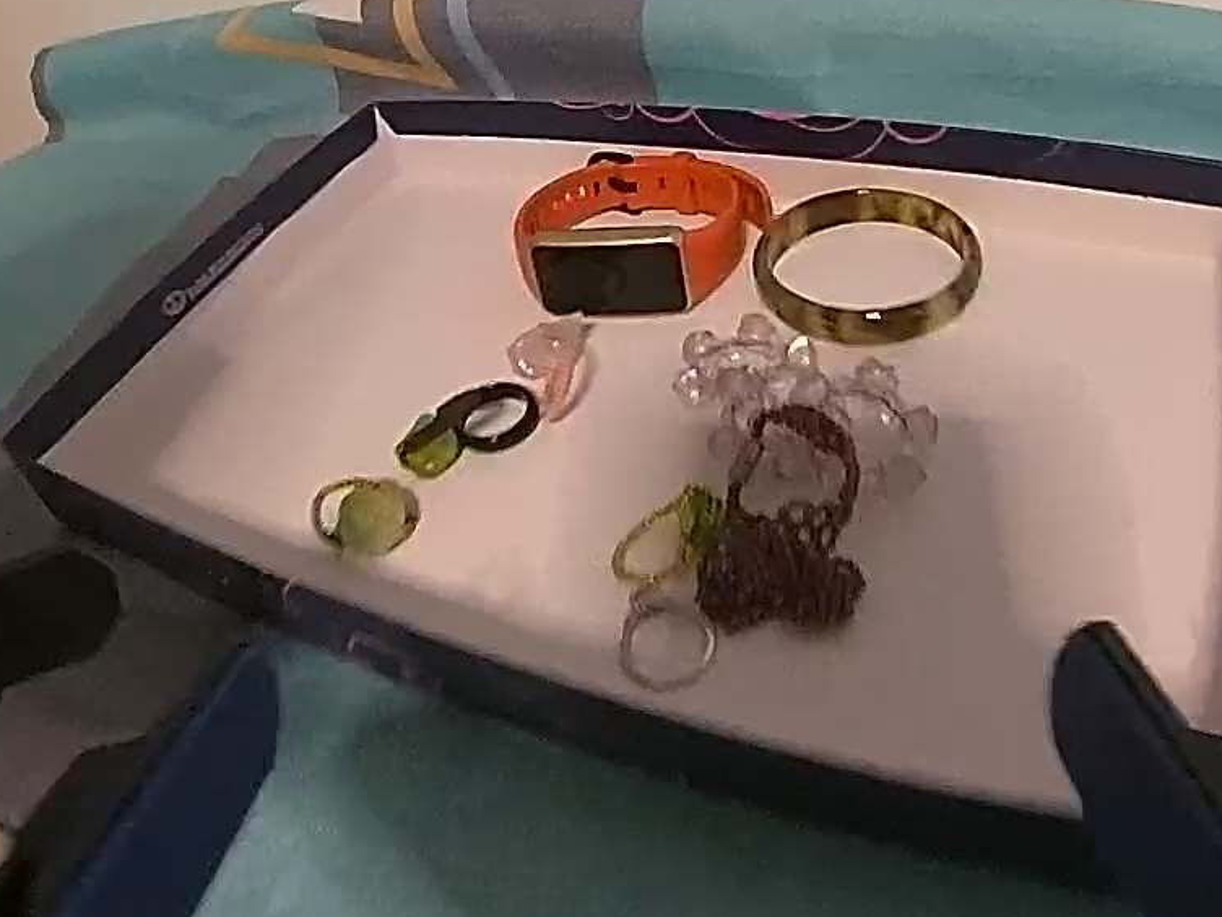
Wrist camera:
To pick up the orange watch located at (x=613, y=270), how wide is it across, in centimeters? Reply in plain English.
About 6.3 cm across.
